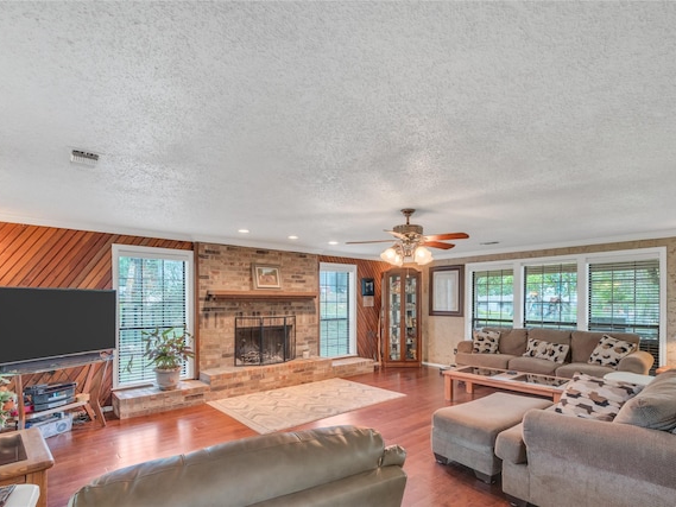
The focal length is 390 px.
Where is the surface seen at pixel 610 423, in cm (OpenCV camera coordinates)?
(172, 107, 241)

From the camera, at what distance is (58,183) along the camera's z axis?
3.08 meters

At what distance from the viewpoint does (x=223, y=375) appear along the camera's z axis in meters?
5.62

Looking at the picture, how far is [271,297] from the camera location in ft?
21.4

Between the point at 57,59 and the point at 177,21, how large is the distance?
560 mm

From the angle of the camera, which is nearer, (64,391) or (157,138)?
(157,138)

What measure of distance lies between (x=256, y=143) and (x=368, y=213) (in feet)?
6.72

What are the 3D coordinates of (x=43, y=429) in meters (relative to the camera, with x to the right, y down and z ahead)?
(-3.07, 1.83, 4.07)

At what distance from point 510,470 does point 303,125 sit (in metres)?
2.79

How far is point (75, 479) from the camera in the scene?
10.6 feet

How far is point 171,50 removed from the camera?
1.39m

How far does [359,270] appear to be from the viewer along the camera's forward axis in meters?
8.26

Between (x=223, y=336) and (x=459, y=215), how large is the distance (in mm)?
4013

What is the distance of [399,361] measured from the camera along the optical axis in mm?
7998

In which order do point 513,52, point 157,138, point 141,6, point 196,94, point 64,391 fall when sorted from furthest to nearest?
point 64,391, point 157,138, point 196,94, point 513,52, point 141,6

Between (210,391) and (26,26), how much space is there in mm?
5038

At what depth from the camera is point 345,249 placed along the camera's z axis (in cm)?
753

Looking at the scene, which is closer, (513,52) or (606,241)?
(513,52)

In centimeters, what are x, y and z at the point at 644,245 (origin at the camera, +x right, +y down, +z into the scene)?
(440, -12, 548)

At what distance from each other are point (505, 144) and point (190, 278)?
492cm

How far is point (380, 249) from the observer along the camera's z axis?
757 centimetres

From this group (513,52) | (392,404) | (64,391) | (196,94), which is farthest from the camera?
(392,404)

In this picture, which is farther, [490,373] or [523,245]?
[523,245]
